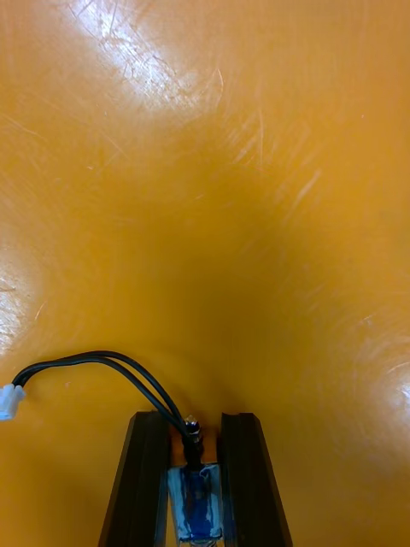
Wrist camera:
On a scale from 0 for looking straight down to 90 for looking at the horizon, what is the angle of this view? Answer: 15°
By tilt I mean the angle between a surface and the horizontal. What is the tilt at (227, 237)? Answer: 0°
